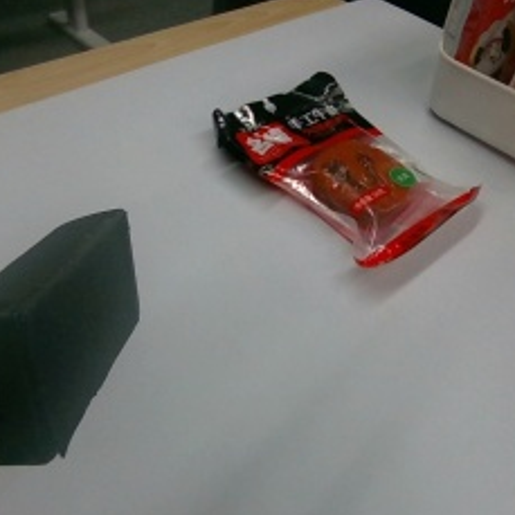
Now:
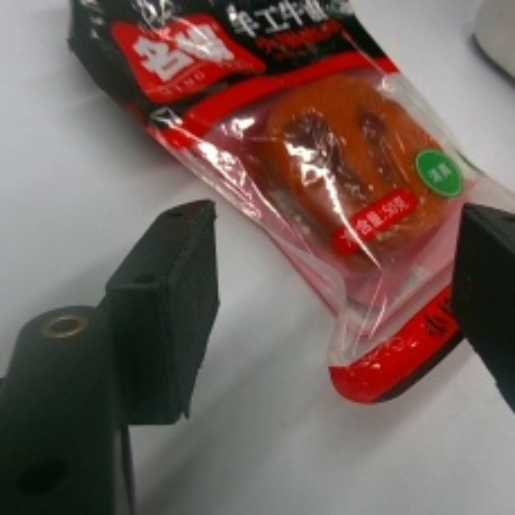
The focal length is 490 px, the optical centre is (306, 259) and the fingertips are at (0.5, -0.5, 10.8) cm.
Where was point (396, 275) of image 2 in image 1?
[385, 227]
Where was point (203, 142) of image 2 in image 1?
[285, 178]
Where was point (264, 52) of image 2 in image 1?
[307, 135]
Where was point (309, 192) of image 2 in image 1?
[336, 192]
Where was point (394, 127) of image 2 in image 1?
[377, 159]
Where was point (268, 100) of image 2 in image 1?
[313, 155]
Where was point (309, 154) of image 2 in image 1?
[334, 176]
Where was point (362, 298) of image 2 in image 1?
[367, 232]
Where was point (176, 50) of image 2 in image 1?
[264, 141]
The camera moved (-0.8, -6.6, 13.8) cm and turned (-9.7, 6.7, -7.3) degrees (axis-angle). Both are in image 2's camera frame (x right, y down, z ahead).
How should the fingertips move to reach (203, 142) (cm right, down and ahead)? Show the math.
Match in image 1: (285, 178)
Lens distortion: small
Corrected for the turn = (285, 178) rotated by (9.7, -6.7, 7.3) degrees = (241, 82)
Parallax in y = 82 - 142 = -60 px
Pixels from centre = 82 - 259 = -177 px
Depth = (focal length * move down - pixels from centre * move ahead) / parallax = (490 * (-6.6) - (-177) * 13.8) / (-60) = (-3234 - (-2442.6)) / (-60) = -791.4 / (-60) = 13.2 cm
Right of the camera = (x - centre x) * depth / focal length = (203 - 306) * 13.2 / 490 = -2.8 cm
Down from the camera = (y - centre y) * depth / focal length = (142 - 259) * 13.2 / 490 = -3.2 cm
Offset = (right, down, depth) - fingertips = (-2.8, -3.2, 13.2) - (0.5, -0.5, 10.8) = (-3.3, -2.7, 2.4) cm
Would the fingertips close on that exact spot? no
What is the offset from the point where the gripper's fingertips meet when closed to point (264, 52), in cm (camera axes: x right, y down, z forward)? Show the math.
Match in image 1: (307, 135)
Lens distortion: small, but the parallax is too slight for a reliable depth
Depth by eye: about 16.0 cm
Right of the camera = (x - centre x) * depth / focal length = (264 - 306) * 16.0 / 490 = -1.4 cm
Down from the camera = (y - centre y) * depth / focal length = (52 - 259) * 16.0 / 490 = -6.8 cm
Offset = (right, down, depth) - fingertips = (-1.4, -6.8, 16.0) - (0.5, -0.5, 10.8) = (-1.9, -6.3, 5.2) cm
Would the fingertips close on that exact spot? no
